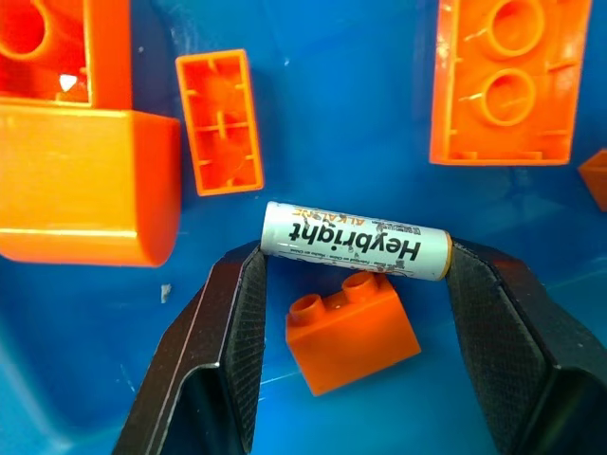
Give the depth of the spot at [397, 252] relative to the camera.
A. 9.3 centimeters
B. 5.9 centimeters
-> A
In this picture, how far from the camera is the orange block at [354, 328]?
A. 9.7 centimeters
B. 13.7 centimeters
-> A
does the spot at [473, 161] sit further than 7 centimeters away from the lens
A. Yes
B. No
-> A
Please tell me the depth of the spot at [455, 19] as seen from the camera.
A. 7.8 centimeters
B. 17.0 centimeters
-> A
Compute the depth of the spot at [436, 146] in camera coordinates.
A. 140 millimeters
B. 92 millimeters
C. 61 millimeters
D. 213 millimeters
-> B
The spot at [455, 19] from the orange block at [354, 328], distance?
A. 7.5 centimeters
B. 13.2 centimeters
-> A
